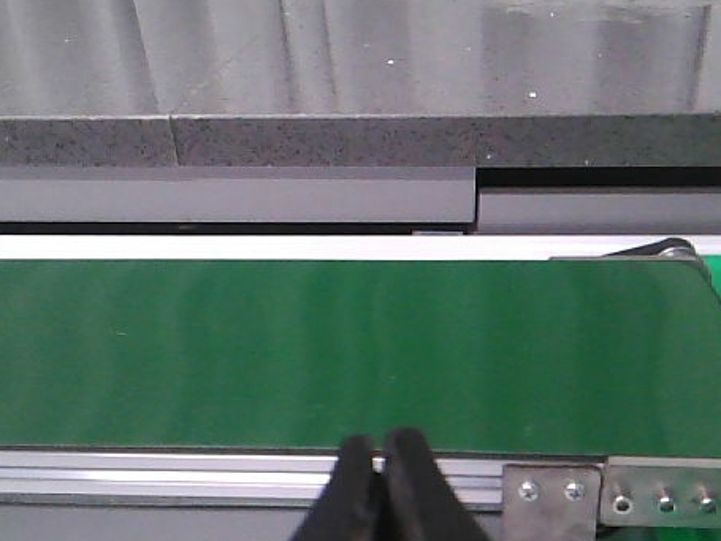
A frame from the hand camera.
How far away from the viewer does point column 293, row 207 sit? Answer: about 60.3 cm
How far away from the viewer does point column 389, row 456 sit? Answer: about 10.4 cm
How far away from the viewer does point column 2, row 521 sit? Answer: about 36.0 cm
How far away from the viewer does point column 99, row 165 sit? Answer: about 58.6 cm
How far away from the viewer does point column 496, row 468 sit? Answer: about 27.7 cm
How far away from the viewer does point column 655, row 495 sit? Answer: about 26.9 cm
